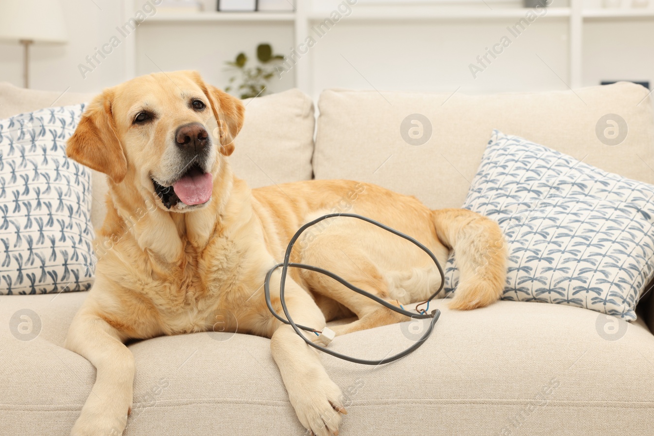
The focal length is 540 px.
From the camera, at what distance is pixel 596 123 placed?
194cm

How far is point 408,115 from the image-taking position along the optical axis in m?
2.05

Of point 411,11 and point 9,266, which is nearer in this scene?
point 9,266

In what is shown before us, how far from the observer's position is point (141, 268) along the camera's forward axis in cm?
135

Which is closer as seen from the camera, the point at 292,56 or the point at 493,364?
the point at 493,364

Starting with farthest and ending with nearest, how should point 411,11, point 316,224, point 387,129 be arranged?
point 411,11
point 387,129
point 316,224

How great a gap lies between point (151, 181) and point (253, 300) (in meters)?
0.40

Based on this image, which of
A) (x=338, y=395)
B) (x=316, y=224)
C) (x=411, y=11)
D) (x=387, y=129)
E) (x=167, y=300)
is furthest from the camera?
(x=411, y=11)

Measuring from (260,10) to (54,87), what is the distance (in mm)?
1552

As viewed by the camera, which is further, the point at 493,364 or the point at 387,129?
the point at 387,129

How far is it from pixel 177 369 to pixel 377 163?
1.16 metres

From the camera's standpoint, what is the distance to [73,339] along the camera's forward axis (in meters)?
1.24

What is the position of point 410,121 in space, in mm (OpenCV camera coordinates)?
(313, -365, 2035)

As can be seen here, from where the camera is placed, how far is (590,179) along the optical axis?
1.63 meters

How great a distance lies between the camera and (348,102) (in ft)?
7.02

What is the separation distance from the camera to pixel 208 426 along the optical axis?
1.04 metres

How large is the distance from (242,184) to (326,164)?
0.61 meters

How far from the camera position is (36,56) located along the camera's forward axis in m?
3.75

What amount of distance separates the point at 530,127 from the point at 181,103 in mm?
1258

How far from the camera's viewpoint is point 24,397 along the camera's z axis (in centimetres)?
105

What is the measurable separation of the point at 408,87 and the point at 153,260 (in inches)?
117

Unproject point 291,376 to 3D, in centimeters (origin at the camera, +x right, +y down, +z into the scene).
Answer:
(-7, 32, 106)

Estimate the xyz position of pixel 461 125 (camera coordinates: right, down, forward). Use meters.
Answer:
(0.50, -0.34, 2.00)
